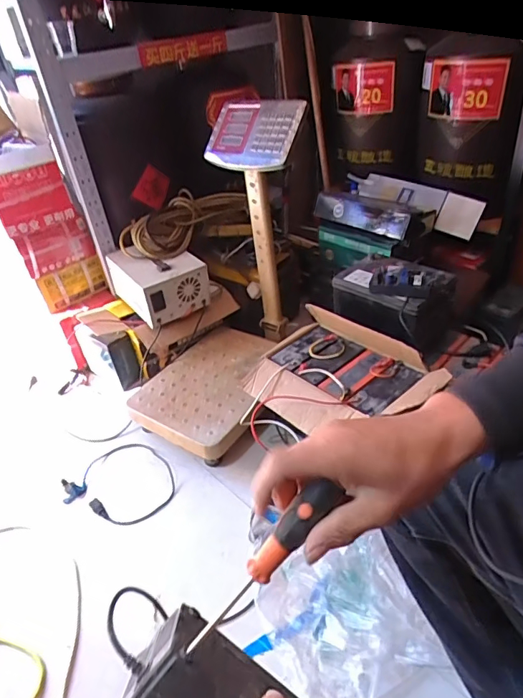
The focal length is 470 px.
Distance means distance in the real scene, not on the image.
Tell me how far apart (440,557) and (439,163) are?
1061 mm

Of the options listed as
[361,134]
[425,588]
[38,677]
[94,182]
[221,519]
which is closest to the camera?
[425,588]

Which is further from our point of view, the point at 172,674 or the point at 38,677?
the point at 38,677

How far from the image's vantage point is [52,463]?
117.4 centimetres

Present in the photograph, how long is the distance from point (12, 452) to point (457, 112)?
1.483m

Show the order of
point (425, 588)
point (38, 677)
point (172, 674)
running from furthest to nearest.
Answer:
point (38, 677) → point (425, 588) → point (172, 674)

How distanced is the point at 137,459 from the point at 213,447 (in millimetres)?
222

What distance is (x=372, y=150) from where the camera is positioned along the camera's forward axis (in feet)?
4.562

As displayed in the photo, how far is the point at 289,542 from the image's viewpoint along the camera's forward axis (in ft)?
1.098

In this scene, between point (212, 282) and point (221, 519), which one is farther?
point (212, 282)

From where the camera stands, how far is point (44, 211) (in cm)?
119.9

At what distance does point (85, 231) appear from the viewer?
1305 mm

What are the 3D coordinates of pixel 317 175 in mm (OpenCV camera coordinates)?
(173, -536, 1437)

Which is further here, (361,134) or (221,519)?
(361,134)

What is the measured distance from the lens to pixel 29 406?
140.0 centimetres

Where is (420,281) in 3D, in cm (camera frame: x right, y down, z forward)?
(33.5, -14.3, 98.5)

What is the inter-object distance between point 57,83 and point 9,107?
34.4 centimetres

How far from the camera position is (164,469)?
111.0cm

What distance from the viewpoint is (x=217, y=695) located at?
33.1 cm

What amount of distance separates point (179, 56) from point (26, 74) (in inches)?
16.42

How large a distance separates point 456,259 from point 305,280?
45.0cm

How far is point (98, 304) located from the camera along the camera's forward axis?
1.406 meters

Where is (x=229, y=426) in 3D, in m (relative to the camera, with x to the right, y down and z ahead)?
(-0.074, 0.180, 1.086)
